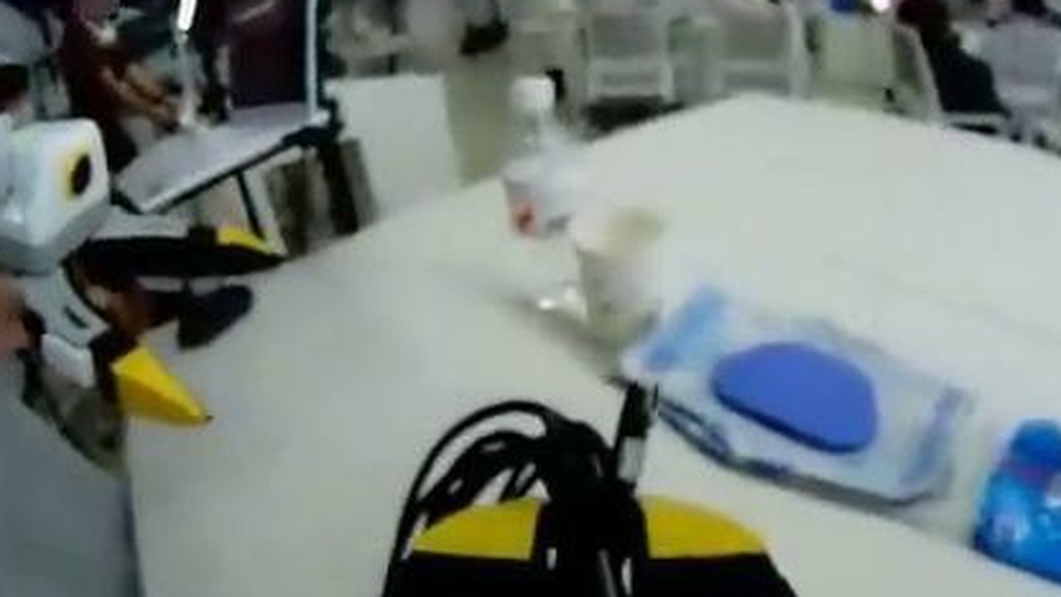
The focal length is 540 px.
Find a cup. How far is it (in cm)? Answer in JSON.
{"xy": [615, 271], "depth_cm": 34.5}
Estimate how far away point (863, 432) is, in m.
0.259
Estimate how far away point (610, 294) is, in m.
0.356
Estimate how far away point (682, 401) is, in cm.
31.1
